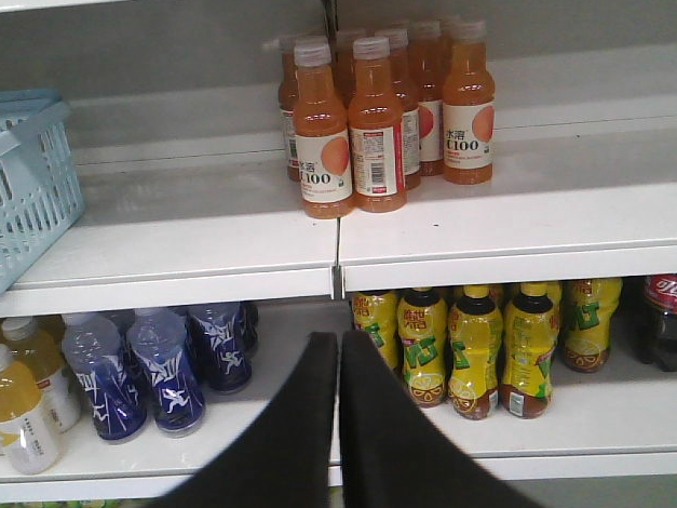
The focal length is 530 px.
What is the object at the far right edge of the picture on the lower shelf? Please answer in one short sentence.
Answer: It is a bottle of dark-coloured drink with a red label.
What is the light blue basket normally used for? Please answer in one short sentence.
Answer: It is normally used for holding or carrying items.
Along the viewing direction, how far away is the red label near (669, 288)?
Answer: 28.4 in
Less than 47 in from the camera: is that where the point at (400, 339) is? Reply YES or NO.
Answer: YES
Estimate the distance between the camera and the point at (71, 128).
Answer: 33.5 in
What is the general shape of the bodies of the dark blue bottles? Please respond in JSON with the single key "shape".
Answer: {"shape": "cylindrical"}
